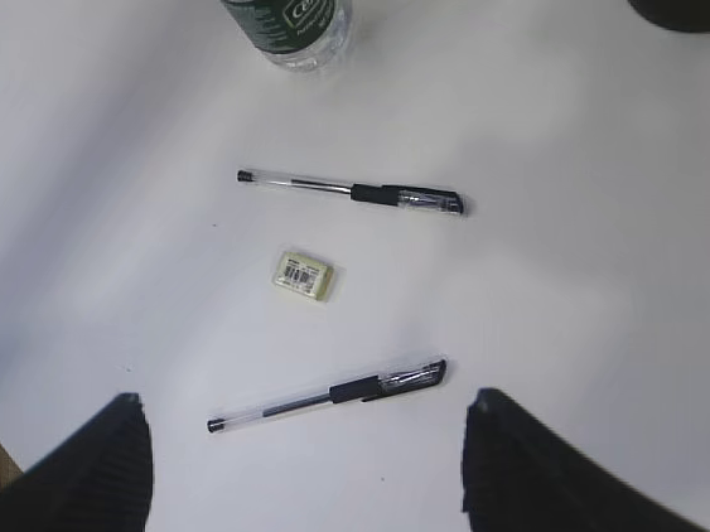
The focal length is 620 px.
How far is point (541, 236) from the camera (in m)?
0.34
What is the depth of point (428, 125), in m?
0.38
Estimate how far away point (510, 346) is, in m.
0.33
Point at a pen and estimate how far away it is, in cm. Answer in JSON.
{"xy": [375, 387], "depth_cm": 34.9}
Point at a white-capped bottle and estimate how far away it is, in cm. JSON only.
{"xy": [299, 34], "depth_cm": 37.1}
